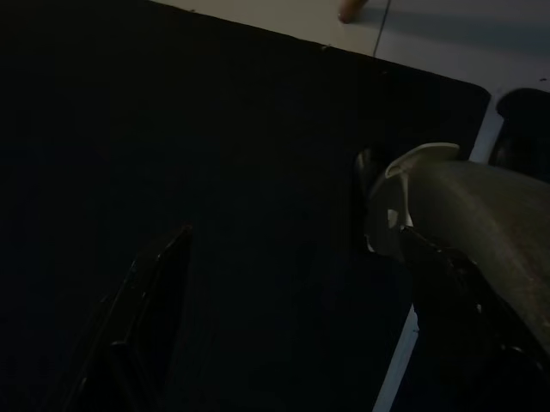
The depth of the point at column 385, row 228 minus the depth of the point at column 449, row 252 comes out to 0.21 m.
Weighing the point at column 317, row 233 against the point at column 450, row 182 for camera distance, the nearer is the point at column 450, row 182.
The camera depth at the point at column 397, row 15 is 0.56 m.
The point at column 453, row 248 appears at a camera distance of 0.08 m.
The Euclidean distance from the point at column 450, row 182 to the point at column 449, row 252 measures 0.11 m.
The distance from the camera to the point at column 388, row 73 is 0.58 m.
